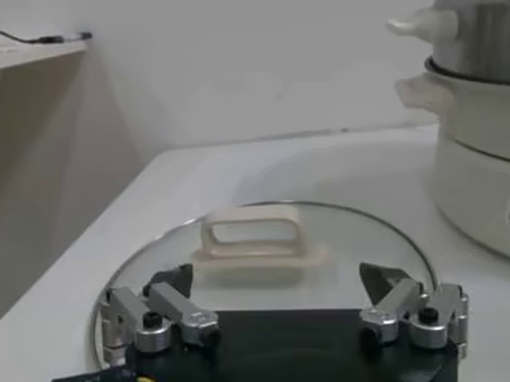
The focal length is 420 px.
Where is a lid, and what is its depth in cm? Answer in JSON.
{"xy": [275, 256], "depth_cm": 33.7}
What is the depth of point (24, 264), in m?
0.884
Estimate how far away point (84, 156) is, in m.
0.780
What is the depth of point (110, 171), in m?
0.785
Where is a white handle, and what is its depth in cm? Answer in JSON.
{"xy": [433, 24], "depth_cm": 32.2}
